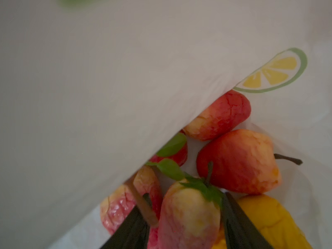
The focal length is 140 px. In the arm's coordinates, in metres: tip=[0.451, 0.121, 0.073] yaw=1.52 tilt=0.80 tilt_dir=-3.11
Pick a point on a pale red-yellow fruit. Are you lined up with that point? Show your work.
Pale red-yellow fruit: pixel (187, 217)
Going straight down, the gripper lands at: (186, 198)
Error right in the image ≈ 0.002 m
Error up in the image ≈ -0.012 m
Image right, in the arm's axes = (cos(yaw), sin(yaw)) = (cos(1.52), sin(1.52)) = (0.051, 0.999)
Image up, in the arm's axes = (-sin(yaw), cos(yaw)) = (-0.999, 0.051)
Move = error right × image right + error up × image up = 0.002 × (0.051, 0.999) + (-0.012) × (-0.999, 0.051) = (0.012, 0.001) m
Target = tip + move = (0.451, 0.121) + (0.012, 0.001) = (0.463, 0.122) m
Distance to move = √(0.012² + 0.001²) = 0.012 m
Lined up (within 0.02 m)? 0.012 < 0.02, so yes
